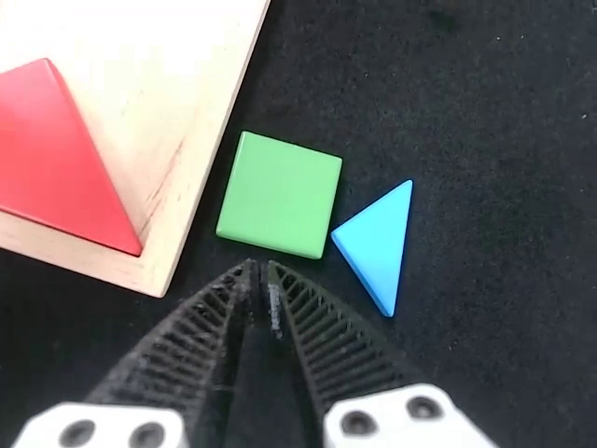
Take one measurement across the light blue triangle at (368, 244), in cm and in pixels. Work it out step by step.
True size ≈ 2.5 cm
Edge pixels: (332, 239), (403, 249)
Apparent size = √((403 − 332)² + (249 − 239)²) = 72 px
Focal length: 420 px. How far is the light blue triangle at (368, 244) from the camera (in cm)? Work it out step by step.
Depth = focal length × true size ÷ apparent size = 420 × 2.5 ÷ 72 = 14.6 cm
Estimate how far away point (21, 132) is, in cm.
13.4
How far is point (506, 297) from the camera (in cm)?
16.2
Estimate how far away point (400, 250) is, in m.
0.150
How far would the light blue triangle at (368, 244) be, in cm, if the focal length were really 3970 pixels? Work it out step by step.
Depth = focal length × true size ÷ apparent size = 3970 × 2.5 ÷ 72 = 137.8 cm
